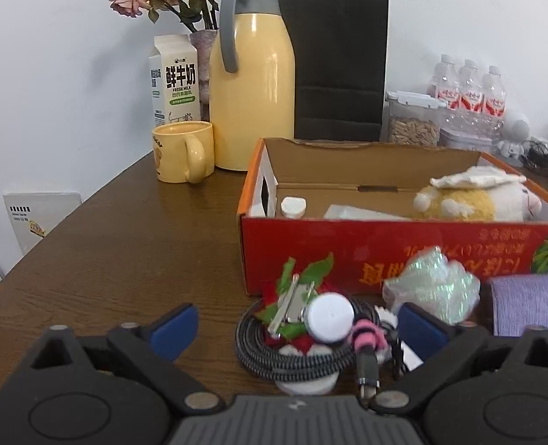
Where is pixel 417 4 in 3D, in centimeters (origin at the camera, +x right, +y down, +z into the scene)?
(30.9, -49.0, 55.0)

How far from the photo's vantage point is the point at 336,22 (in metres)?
0.513

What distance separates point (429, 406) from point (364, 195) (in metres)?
0.392

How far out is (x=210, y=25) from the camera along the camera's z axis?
529mm

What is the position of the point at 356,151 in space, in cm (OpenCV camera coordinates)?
(11.0, -9.6, 41.9)

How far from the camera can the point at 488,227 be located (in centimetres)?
21.2

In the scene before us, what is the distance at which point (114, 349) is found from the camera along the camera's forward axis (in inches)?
3.18

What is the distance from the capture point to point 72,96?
730 millimetres

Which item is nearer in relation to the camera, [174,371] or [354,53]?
[174,371]

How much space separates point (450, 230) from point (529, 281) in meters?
0.093

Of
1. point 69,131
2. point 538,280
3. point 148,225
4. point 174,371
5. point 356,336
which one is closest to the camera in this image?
point 174,371

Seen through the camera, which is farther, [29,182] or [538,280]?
[29,182]

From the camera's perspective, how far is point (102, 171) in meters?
0.826

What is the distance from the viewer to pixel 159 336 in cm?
10.6

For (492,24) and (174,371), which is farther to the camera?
(492,24)

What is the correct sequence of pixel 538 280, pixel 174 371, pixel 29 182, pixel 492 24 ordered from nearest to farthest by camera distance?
pixel 174 371, pixel 538 280, pixel 492 24, pixel 29 182

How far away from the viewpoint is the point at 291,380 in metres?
0.165

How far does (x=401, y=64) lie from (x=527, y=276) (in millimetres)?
580

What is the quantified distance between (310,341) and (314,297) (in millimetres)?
28

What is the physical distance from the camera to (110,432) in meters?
0.045

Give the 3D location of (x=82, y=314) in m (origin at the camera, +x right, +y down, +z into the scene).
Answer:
(-0.162, 0.075, 0.230)

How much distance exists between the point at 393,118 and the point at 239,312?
0.500 meters

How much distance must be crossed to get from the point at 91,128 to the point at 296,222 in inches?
31.75
